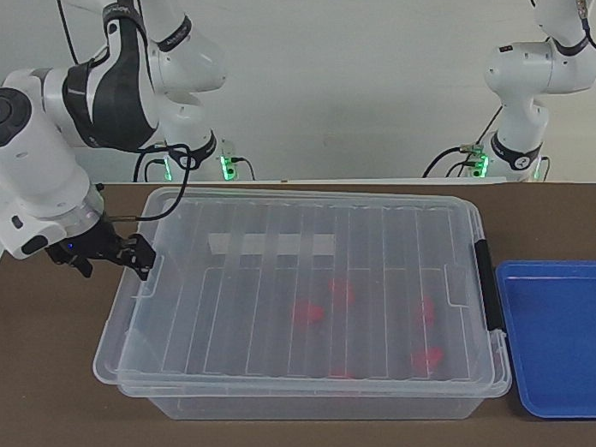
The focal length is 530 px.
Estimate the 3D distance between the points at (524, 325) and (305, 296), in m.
0.45
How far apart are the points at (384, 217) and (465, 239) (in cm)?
14.8
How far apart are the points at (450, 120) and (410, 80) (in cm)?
22.2
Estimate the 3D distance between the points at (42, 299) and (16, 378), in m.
0.17
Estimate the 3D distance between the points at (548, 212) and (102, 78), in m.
0.94
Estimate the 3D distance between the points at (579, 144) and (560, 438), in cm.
142.3
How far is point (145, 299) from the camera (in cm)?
83.7
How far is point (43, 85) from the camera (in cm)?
61.4
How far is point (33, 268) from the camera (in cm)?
108.0
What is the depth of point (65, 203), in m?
0.64
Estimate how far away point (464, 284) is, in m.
0.88
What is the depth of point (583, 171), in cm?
209.5
